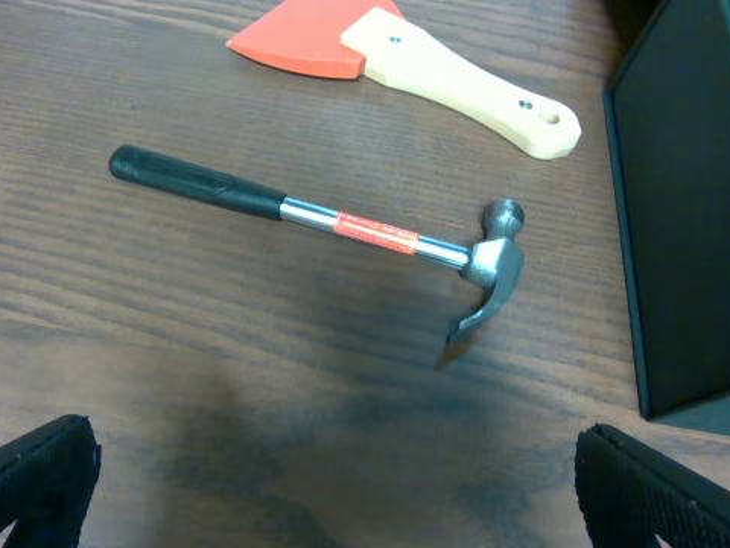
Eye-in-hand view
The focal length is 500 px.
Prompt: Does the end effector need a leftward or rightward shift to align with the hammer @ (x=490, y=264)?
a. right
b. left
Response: a.

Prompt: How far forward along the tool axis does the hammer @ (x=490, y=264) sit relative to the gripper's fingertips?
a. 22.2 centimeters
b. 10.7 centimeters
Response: b.

